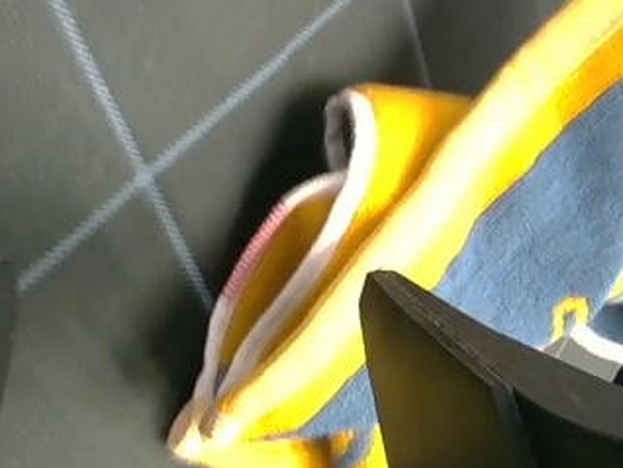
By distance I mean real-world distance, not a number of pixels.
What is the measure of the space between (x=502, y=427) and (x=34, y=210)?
0.10 m

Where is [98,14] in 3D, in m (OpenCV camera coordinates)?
(-0.044, -0.046, 0.153)

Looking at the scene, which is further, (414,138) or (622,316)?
(622,316)

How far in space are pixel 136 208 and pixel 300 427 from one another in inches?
2.56

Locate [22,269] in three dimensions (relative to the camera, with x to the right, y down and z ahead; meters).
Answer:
(-0.058, 0.007, 0.150)

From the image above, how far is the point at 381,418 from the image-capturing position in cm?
14.1

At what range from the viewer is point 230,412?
0.17 meters

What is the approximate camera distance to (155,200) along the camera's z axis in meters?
0.17

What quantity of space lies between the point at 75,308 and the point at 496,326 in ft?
0.40

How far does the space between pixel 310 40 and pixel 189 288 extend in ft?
0.24

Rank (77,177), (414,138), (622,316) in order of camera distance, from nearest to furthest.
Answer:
1. (77,177)
2. (414,138)
3. (622,316)

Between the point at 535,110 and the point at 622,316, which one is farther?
the point at 622,316

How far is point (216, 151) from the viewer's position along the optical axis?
18.6 cm

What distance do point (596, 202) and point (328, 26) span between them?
90mm

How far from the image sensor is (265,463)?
0.21 m

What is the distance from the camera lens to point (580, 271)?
23.1 centimetres

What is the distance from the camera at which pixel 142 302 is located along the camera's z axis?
17.6 cm

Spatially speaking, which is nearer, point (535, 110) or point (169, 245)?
point (169, 245)

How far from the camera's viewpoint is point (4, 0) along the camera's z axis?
0.14m

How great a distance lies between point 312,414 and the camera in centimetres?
18.6

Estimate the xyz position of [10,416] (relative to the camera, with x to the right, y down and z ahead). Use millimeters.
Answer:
(-62, 38, 154)

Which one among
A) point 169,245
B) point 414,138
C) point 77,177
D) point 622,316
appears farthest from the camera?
point 622,316

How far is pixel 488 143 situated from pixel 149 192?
93mm
